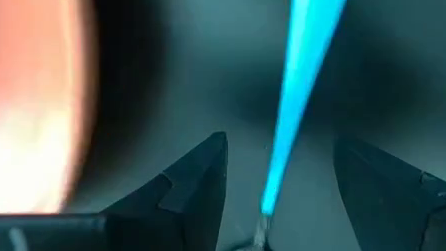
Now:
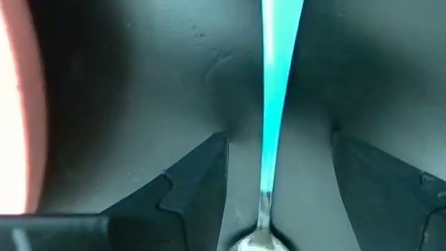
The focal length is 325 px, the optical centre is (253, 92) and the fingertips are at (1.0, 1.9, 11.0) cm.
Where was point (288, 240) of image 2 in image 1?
out of view
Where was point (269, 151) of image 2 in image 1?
[277, 169]
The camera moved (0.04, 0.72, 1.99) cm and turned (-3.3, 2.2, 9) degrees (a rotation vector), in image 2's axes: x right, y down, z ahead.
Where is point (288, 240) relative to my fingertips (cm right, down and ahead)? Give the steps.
Same point in image 1: out of view, so can't triangulate
Depth by eye: about 13.3 cm
Right of the camera = (x - centre x) * depth / focal length = (288 - 253) * 13.3 / 325 = 1.4 cm
Down from the camera = (y - centre y) * depth / focal length = (240 - 92) * 13.3 / 325 = 6.1 cm
Offset = (right, down, depth) - fingertips = (1.4, 6.1, 13.3) - (1.0, 1.9, 11.0) = (0.4, 4.2, 2.3) cm
Between the fingers? no
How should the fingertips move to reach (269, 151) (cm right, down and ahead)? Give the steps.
Same point in image 1: (277, 169)
Lens distortion: small
Corrected for the turn = (277, 169) rotated by (3.3, -2.2, -9) degrees = (274, 146)
Disparity in x = 274 - 269 = 5 px, too small to triangulate
Depth by eye: about 11.5 cm
Right of the camera = (x - centre x) * depth / focal length = (269 - 253) * 11.5 / 325 = 0.6 cm
Down from the camera = (y - centre y) * depth / focal length = (151 - 92) * 11.5 / 325 = 2.1 cm
Offset = (right, down, depth) - fingertips = (0.6, 2.1, 11.5) - (1.0, 1.9, 11.0) = (-0.4, 0.2, 0.5) cm
Between the fingers? yes
